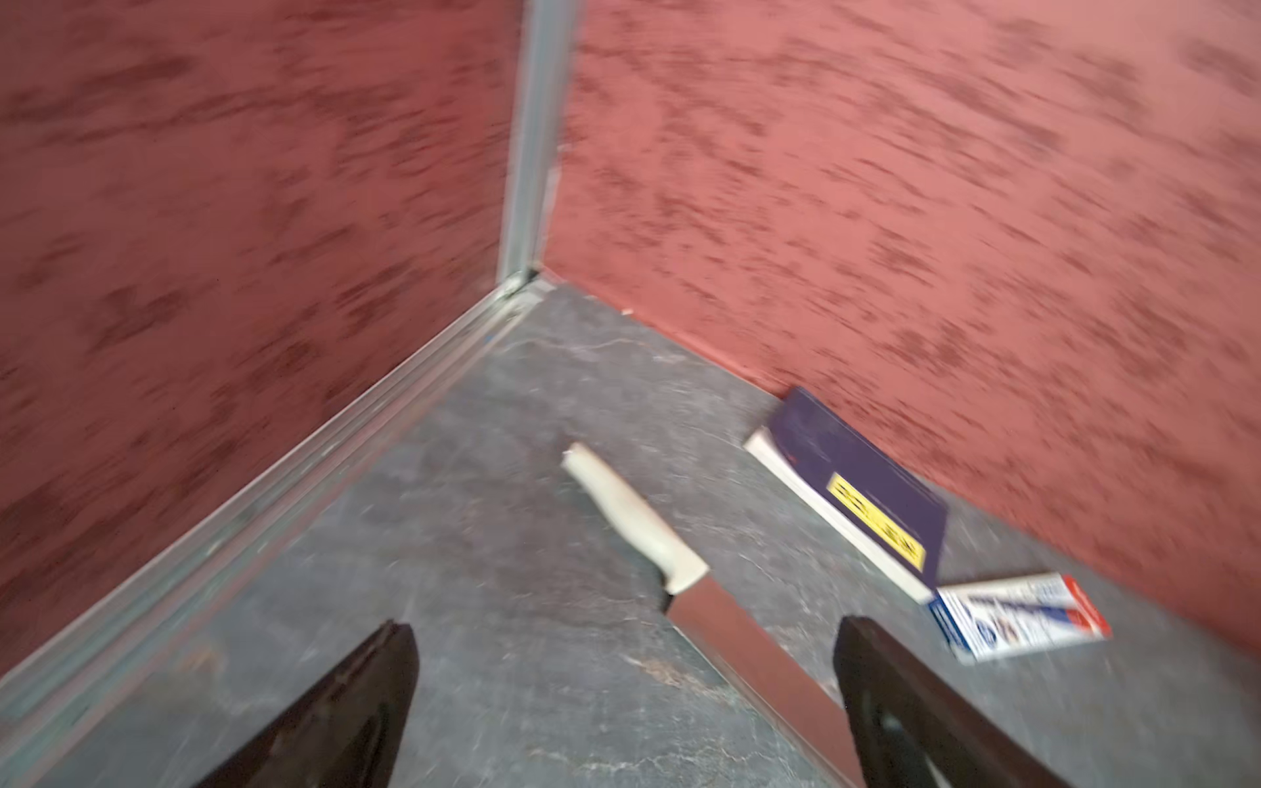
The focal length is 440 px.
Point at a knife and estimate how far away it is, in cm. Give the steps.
Pixel: (707, 616)
Opposite edges: (690, 641), (734, 599)
Apparent size = √((734 - 690)² + (641 - 599)²) = 61 px
Actual size ≈ 4.4 cm
Distance = focal length × actual size / apparent size = 440 × 4.4 / 61 = 31.7 cm
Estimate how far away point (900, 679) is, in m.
0.07
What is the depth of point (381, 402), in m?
0.37
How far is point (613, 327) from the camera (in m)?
0.48
